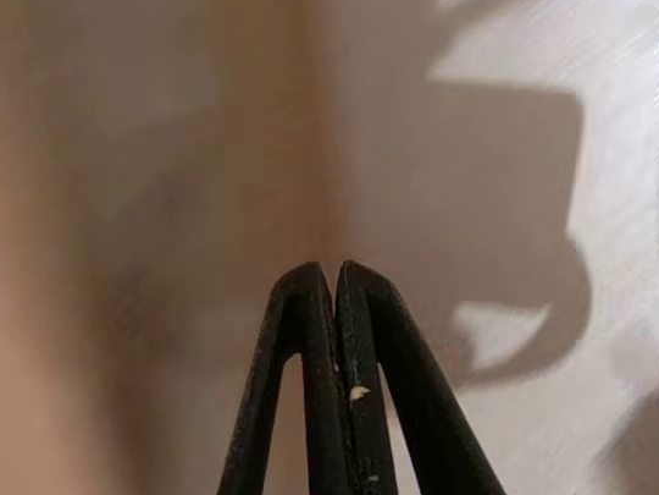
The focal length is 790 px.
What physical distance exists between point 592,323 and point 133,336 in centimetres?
11.6

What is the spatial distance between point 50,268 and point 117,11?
7.0cm

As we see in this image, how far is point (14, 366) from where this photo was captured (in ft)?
0.721

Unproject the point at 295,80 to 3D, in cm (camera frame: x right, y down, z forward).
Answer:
(-0.8, -3.7, 18.0)

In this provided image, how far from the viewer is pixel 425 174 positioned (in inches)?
7.23

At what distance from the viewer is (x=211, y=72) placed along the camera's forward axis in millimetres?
182

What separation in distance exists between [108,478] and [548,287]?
136 mm

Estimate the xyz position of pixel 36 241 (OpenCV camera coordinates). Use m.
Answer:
(-0.078, -0.002, 0.204)

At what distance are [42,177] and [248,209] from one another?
5.5 cm

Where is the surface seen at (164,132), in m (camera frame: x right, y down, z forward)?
(-0.040, -0.027, 0.188)

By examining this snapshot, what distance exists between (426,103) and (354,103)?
1.6 cm

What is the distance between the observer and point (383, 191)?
0.612 ft

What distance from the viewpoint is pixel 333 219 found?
7.46 inches

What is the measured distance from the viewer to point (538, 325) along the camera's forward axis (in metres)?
0.191

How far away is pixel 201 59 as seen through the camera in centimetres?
18.1

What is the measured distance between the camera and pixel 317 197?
188 mm

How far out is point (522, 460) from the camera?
0.204 meters

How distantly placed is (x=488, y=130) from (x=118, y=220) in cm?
9.2
